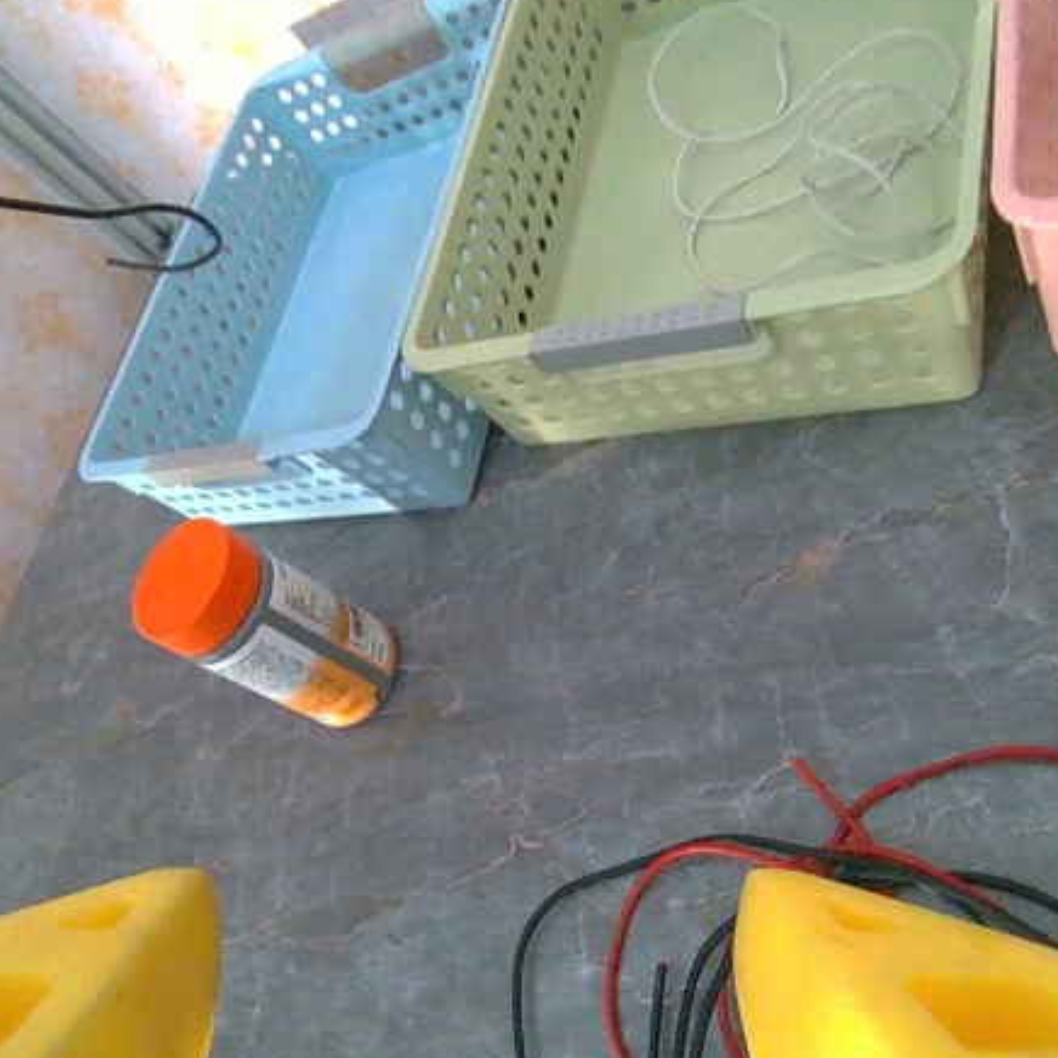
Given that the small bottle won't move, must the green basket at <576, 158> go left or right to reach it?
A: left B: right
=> A
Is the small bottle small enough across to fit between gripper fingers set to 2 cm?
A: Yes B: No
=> B
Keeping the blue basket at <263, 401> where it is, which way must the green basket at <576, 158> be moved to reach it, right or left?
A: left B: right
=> A
